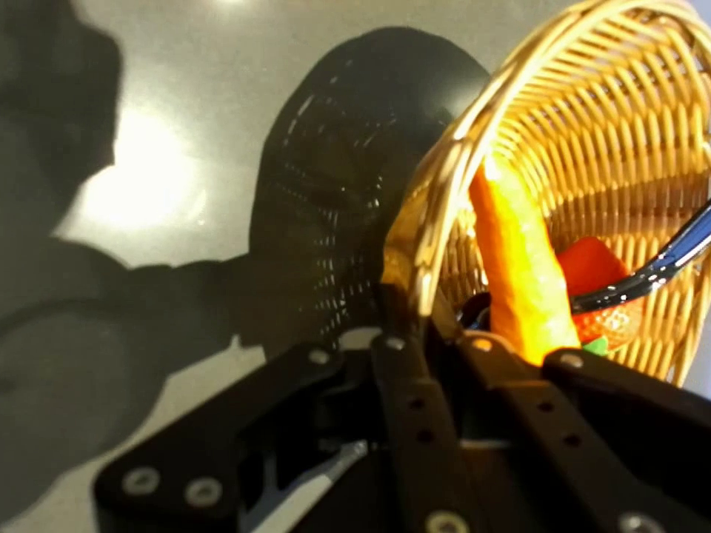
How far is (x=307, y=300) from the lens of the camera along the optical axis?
23.4 centimetres

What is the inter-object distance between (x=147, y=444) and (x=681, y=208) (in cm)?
20.0

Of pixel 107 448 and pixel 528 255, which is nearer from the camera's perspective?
pixel 528 255

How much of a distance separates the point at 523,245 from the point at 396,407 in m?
0.089

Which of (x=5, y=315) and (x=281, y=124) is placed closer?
(x=5, y=315)

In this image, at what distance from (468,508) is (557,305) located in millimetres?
102

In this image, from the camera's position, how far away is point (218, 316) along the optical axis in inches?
8.41

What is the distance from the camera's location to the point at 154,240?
0.195 m

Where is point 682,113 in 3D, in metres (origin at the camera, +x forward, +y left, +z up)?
(0.197, -0.112, 0.053)

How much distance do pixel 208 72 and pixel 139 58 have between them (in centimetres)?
2.4

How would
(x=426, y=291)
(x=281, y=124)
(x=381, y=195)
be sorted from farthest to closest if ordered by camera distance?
1. (x=381, y=195)
2. (x=281, y=124)
3. (x=426, y=291)

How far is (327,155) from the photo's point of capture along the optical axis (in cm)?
22.7

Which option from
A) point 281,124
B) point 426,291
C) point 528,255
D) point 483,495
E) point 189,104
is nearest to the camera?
point 483,495

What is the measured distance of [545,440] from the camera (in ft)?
0.298

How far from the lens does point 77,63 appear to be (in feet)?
0.563

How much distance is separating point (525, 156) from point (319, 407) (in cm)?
16.1

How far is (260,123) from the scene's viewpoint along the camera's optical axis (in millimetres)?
209

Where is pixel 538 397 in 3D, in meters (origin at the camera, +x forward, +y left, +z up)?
(0.103, -0.033, -0.024)

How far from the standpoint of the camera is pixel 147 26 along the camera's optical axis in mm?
181

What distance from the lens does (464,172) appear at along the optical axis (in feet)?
0.470

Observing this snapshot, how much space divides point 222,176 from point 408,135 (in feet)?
0.295

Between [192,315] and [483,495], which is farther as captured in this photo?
[192,315]

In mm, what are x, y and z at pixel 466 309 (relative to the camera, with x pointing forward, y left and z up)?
(190, -38, -15)
